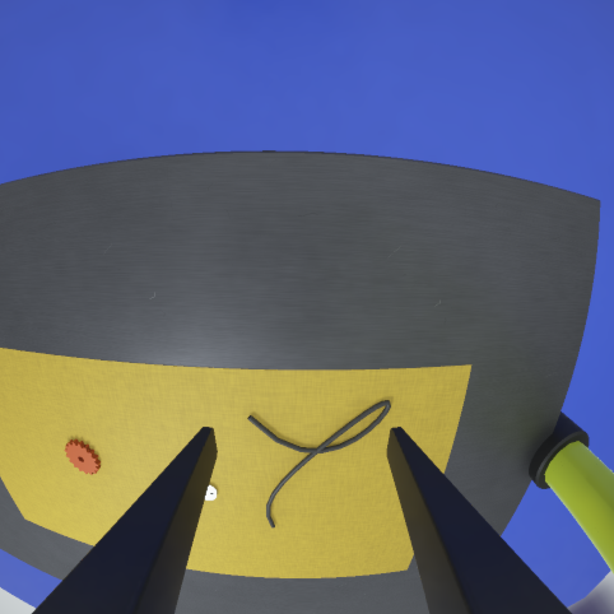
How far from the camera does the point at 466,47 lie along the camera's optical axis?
813 mm

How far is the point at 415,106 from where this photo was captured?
0.88 meters

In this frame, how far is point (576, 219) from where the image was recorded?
0.24 metres

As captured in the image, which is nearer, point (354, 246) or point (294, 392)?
point (354, 246)

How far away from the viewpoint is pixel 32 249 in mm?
232

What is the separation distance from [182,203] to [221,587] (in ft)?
1.70

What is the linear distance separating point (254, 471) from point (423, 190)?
0.29 metres

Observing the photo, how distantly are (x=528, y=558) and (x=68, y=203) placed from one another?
3.01 metres

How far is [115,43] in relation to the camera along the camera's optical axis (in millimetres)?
775

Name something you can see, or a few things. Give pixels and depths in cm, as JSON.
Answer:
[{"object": "gear", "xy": [83, 456], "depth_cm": 28.2}]

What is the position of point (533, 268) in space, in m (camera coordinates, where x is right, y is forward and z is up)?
(0.202, 0.248, 0.033)

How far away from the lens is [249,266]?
0.24 meters

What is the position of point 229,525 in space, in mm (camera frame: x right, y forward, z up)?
(-87, 315, -250)

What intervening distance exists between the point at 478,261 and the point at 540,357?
129 millimetres

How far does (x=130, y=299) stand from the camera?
24.7 centimetres

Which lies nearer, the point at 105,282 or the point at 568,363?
the point at 105,282

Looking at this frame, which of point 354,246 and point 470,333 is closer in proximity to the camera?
point 354,246

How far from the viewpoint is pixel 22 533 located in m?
0.35
